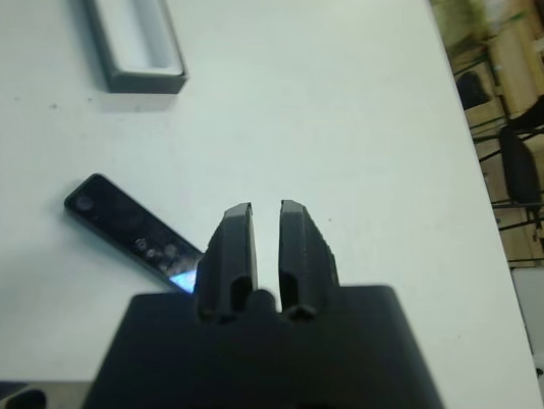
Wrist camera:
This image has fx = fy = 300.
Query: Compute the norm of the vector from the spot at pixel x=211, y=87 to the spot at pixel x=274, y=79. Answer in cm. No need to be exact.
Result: 7
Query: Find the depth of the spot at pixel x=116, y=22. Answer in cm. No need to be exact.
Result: 21
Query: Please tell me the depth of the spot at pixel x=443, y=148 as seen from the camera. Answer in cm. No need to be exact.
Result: 49
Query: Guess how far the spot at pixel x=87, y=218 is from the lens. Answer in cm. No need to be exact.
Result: 17
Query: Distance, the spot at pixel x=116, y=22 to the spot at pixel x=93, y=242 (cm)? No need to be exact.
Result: 15
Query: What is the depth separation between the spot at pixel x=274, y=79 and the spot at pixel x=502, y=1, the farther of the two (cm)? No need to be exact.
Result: 179
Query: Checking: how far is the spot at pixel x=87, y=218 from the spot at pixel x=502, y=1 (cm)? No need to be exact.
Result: 289
